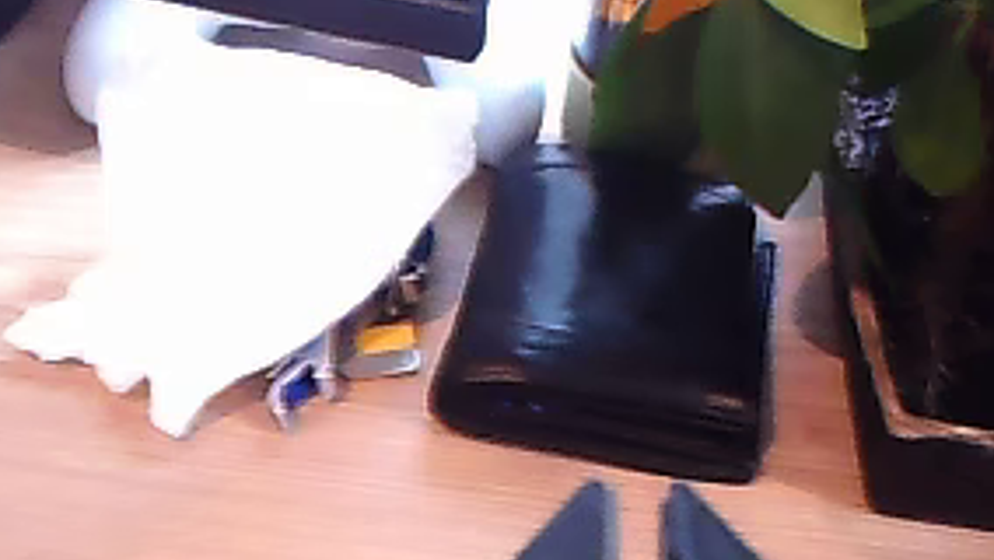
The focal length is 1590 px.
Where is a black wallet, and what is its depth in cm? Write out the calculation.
Position in the image: (607, 344)
Edges: (471, 280), (766, 338)
Size in pixels = sqrt((766 - 471)^2 + (338 - 280)^2) = 301 px
Physical size ≈ 8.9 cm
Depth = focal length * physical size / size in pixels = 1590 * 8.9 / 301 = 47.0 cm
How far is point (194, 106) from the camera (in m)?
0.464
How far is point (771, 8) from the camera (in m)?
0.384
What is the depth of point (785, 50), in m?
0.385
